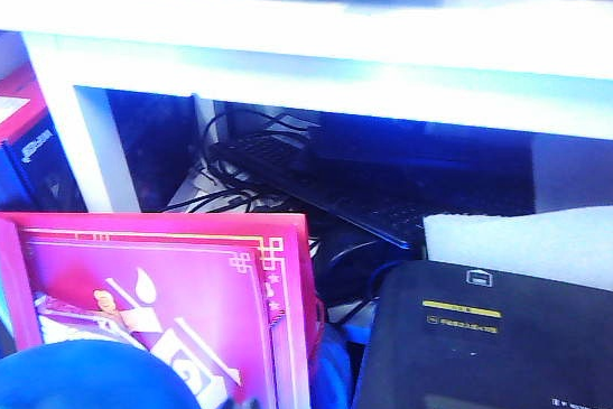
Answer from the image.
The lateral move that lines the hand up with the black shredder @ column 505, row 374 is 18 centimeters right.
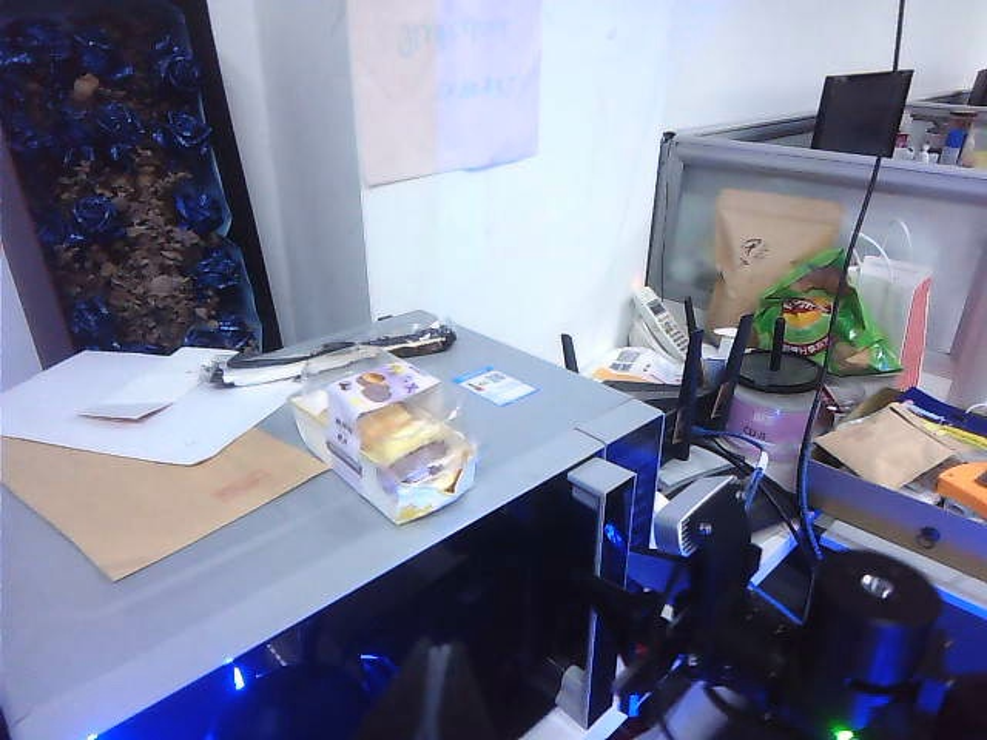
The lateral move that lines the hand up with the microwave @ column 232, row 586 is 14 centimeters left.
